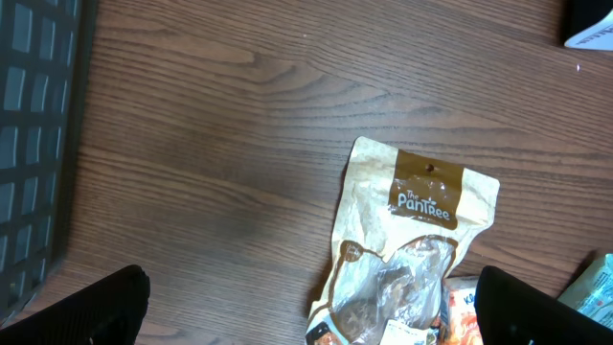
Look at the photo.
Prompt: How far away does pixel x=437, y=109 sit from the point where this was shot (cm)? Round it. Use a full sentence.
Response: From the viewpoint of this photo, pixel x=437, y=109 is 30 cm away.

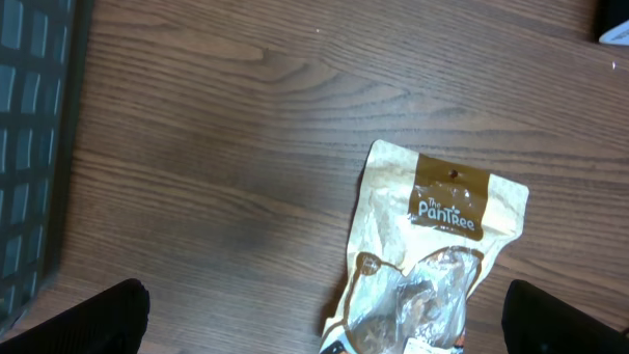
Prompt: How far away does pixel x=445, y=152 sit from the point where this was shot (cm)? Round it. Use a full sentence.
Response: From the viewpoint of this photo, pixel x=445, y=152 is 30 cm away.

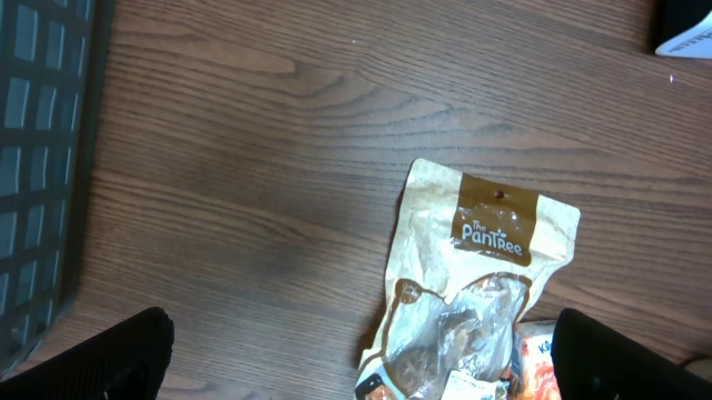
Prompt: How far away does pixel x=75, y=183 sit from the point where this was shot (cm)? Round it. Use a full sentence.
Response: From the viewpoint of this photo, pixel x=75, y=183 is 27 cm away.

